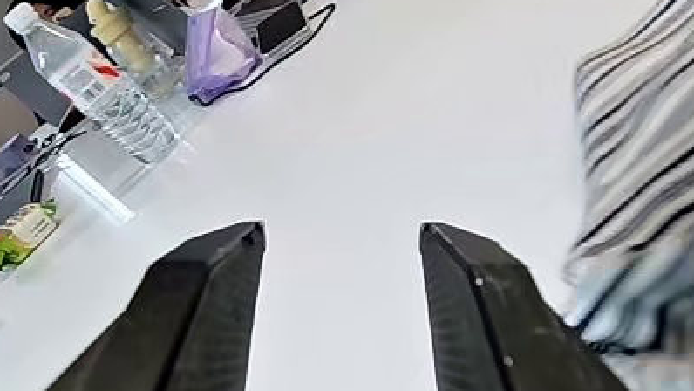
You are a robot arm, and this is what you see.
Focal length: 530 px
<question>From this photo, how wide is the soft purple bag? Answer in m. Just the number.</question>
<answer>0.097</answer>
<question>How far into the scene is the green packet, counting from the camera? Answer in m. Just the number.</question>
<answer>0.698</answer>
<question>Which of the soft purple bag and the small tan bottle is at the front, depth-wise?</question>
<answer>soft purple bag</answer>
<question>From the soft purple bag at pixel (217, 54), how far is the green packet at pixel (20, 234)? Answer in m. Just the number.</question>
<answer>0.353</answer>
